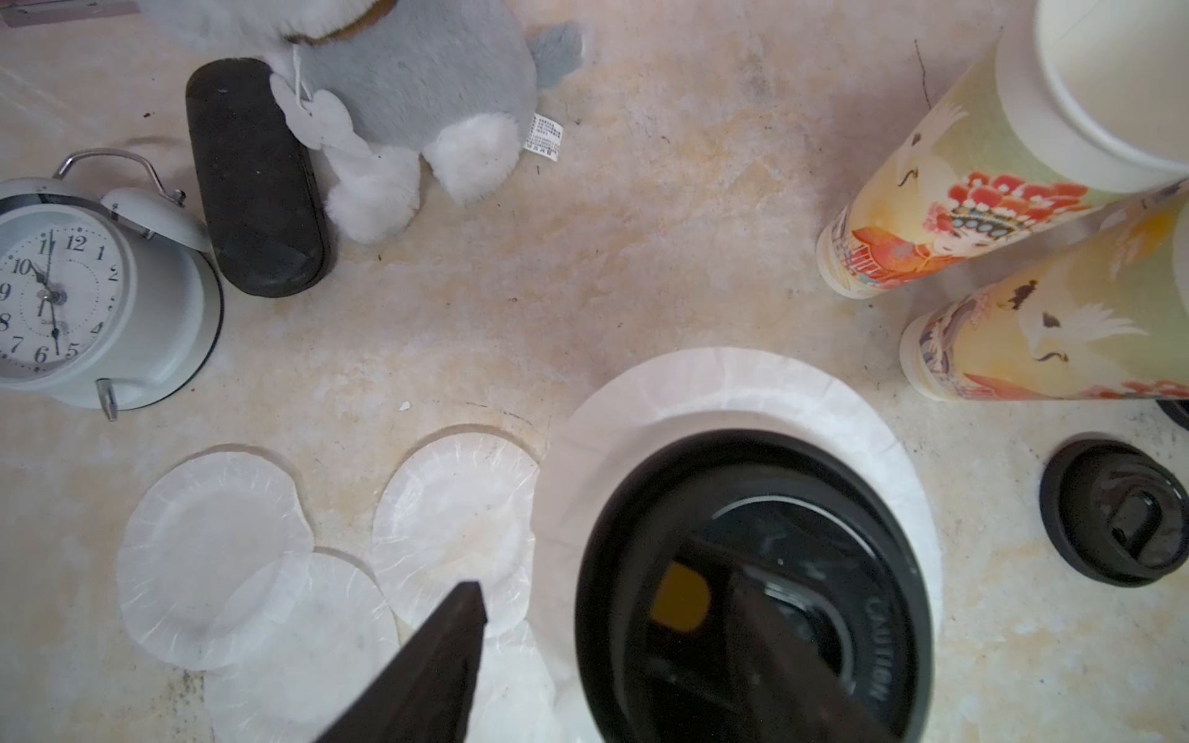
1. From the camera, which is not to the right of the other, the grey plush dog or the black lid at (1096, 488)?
the grey plush dog
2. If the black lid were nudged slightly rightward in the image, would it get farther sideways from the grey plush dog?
yes
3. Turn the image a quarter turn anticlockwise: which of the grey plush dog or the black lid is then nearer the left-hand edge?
the grey plush dog
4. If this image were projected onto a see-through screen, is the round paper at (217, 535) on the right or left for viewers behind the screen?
right
